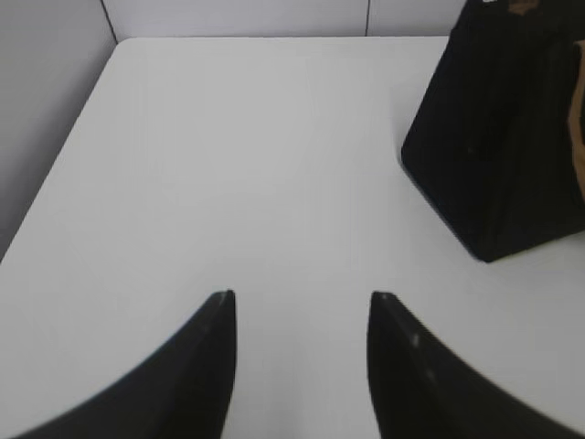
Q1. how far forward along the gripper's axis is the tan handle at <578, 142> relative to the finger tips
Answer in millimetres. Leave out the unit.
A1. 201

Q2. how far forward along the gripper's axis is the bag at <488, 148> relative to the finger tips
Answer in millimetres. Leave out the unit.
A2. 230

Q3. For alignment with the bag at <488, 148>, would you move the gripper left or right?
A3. right

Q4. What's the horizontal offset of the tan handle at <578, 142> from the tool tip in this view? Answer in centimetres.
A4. 18.9 to the right

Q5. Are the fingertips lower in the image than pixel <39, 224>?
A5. yes

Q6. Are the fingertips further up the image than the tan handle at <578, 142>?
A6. no

